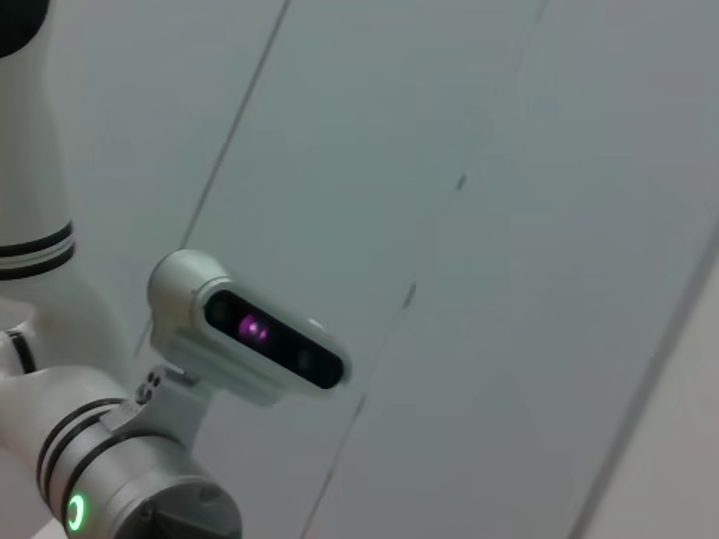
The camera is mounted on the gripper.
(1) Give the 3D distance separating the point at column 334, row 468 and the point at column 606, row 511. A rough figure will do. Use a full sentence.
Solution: Taking depth into account, the point at column 334, row 468 and the point at column 606, row 511 are 0.4 m apart.
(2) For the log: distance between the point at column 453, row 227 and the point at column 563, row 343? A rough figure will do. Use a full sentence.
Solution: The point at column 453, row 227 and the point at column 563, row 343 are 0.2 m apart.
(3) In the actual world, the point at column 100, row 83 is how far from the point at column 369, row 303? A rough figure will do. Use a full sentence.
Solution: In the real scene, the point at column 100, row 83 and the point at column 369, row 303 are separated by 0.5 m, point to point.
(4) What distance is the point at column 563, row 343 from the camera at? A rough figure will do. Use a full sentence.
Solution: Seen from the camera, the point at column 563, row 343 lies at a depth of 1.3 m.
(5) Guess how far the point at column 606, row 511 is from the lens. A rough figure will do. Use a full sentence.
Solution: In camera coordinates, the point at column 606, row 511 has a depth of 1.2 m.
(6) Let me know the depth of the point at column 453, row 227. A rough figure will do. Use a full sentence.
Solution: The photo places the point at column 453, row 227 at a depth of 1.3 m.
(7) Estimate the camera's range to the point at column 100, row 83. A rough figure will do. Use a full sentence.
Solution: From the look of it, the point at column 100, row 83 is 1.3 m from the camera.
